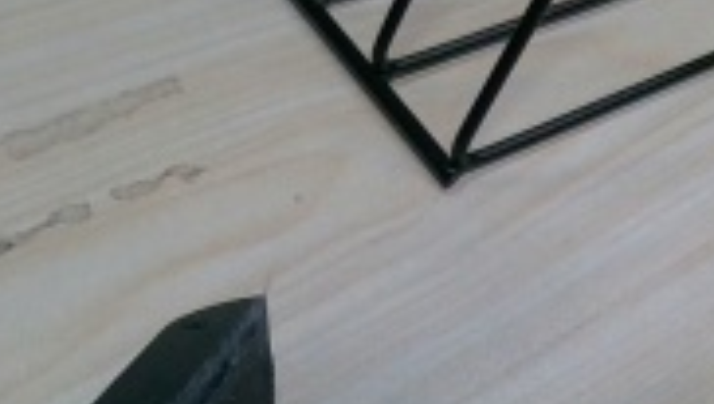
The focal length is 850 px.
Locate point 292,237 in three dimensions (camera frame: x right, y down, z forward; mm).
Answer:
(-12, 7, 174)

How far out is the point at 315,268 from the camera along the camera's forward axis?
0.17 meters

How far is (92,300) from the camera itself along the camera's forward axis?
16.5 centimetres

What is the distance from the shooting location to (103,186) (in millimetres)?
183

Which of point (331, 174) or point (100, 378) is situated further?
point (331, 174)

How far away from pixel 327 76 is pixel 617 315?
0.09 m

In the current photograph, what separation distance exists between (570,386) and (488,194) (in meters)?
0.05

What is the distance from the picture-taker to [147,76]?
204 millimetres

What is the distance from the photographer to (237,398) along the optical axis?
0.09 m

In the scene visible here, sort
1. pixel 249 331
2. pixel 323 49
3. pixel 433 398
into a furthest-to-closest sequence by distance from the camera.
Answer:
1. pixel 323 49
2. pixel 433 398
3. pixel 249 331

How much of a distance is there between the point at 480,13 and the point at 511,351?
9.8 centimetres

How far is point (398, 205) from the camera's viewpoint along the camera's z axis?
0.587 feet

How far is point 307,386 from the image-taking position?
6.00 inches

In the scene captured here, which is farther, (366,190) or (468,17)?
(468,17)

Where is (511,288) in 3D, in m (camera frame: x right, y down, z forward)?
(0.031, 0.017, 0.165)

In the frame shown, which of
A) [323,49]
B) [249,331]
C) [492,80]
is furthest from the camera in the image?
[323,49]

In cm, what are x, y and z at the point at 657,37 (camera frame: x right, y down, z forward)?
(7.6, -4.2, 21.4)

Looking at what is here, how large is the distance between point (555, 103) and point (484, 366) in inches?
2.89

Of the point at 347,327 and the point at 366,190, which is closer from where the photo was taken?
the point at 347,327

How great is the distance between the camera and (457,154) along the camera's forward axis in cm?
18.4

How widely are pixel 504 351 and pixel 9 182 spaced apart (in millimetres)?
105

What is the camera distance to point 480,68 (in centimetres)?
20.7

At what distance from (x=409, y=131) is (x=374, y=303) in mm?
45
